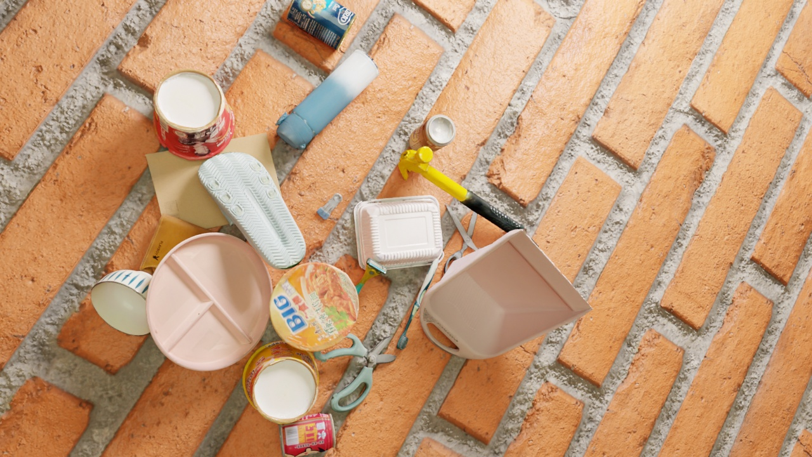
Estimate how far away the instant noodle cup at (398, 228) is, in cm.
110.9
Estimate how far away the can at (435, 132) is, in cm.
110.1
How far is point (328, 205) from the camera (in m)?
1.080
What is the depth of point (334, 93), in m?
1.040
